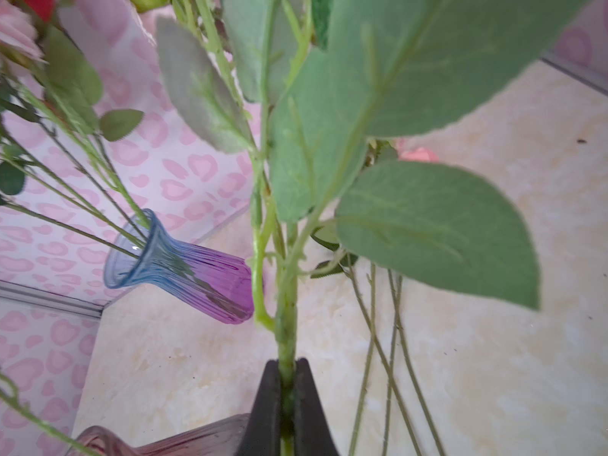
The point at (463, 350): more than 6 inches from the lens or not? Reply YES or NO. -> YES.
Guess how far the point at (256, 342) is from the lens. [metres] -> 0.409 metres.
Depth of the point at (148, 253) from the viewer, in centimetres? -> 28.0 centimetres.
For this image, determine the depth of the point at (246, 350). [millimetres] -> 414 millimetres.
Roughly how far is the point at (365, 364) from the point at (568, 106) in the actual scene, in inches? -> 14.8 inches.
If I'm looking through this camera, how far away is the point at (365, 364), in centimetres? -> 31.6 centimetres.
